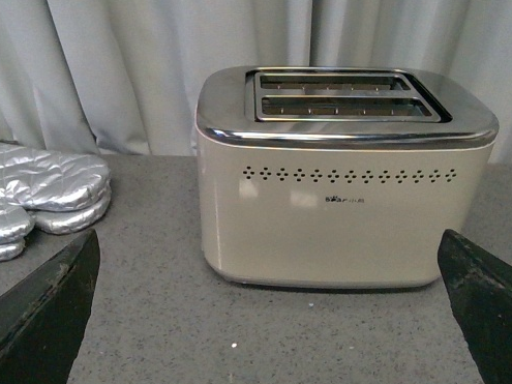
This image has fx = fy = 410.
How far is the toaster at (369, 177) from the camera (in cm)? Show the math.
Actual size ≈ 23.5 cm
Opposite edges: (199, 175), (479, 179)
Size in pixels = sqrt((479 - 199)^2 + (179 - 175)^2) = 280 px
Distance from the camera = focal length * actual size / size in pixels = 410 * 23.5 / 280 = 34.4 cm
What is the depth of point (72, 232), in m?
0.485
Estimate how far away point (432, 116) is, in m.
0.340
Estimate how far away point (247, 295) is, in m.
0.406
